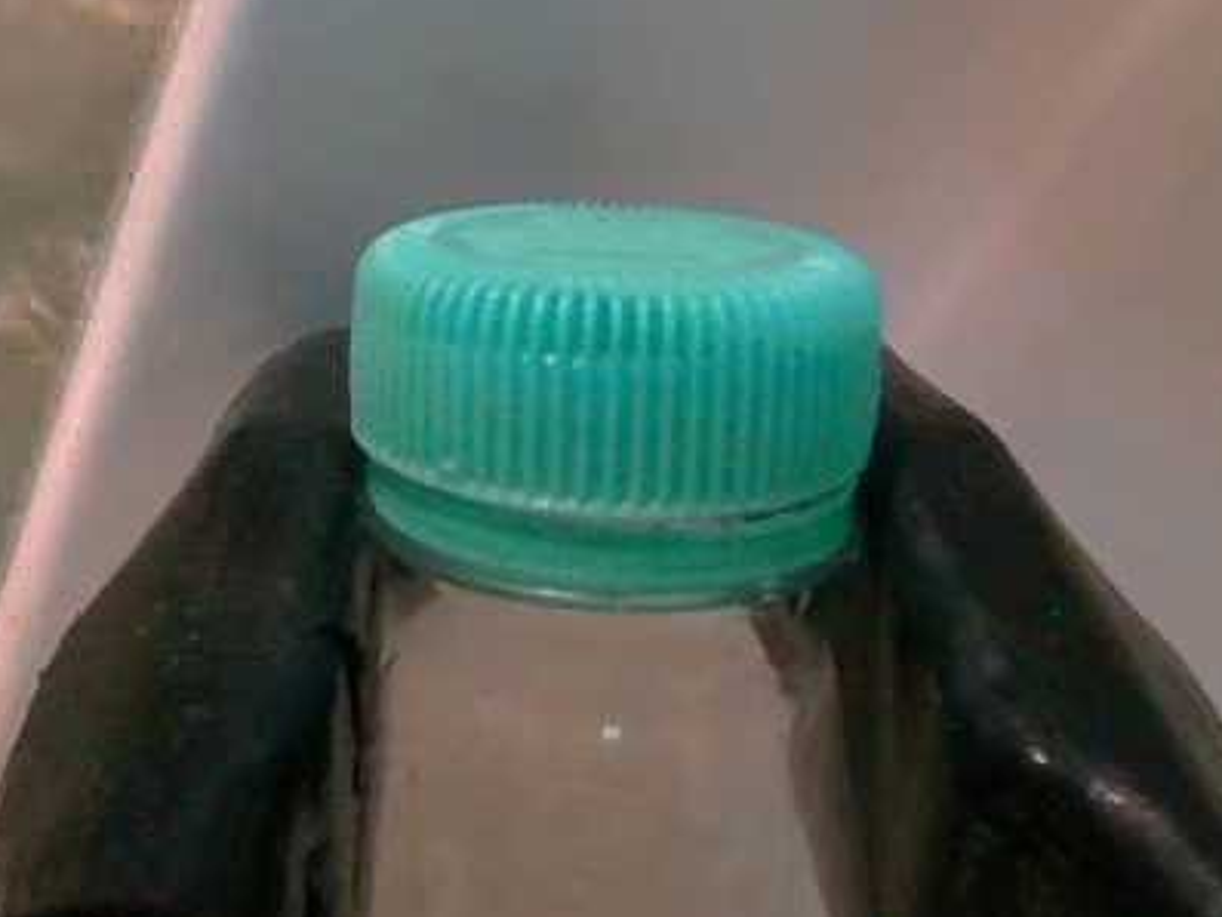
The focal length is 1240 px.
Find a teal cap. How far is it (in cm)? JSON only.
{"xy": [614, 404], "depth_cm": 6.4}
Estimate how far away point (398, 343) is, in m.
0.069
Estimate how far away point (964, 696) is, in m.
0.060
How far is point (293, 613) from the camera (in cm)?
6.2
